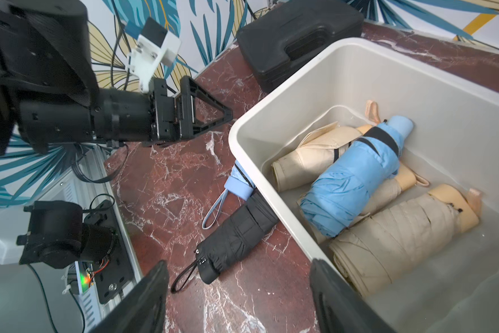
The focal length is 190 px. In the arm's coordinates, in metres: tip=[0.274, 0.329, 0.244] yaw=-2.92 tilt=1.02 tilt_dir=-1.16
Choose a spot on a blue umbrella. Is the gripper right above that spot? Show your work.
Blue umbrella: at (353, 181)
Where the gripper would land: (284, 277)
Gap right in the image ≈ 0.099 m
Gap up in the image ≈ 0.092 m
Image right, in the arm's axes = (cos(yaw), sin(yaw)) = (cos(-2.92), sin(-2.92)) = (-0.976, -0.220)
Image up, in the arm's axes = (-sin(yaw), cos(yaw)) = (0.220, -0.976)
Move = gap right × image right + gap up × image up = 0.099 × (-0.976, -0.220) + 0.092 × (0.220, -0.976) = (-0.076, -0.112) m
Goal = tip + move = (0.274, 0.329) + (-0.076, -0.112) = (0.198, 0.217) m
Length of the move = √((-0.076)² + (-0.112)²) = 0.135 m
Lined up (within 0.02 m)? 0.135 ≥ 0.02, so no
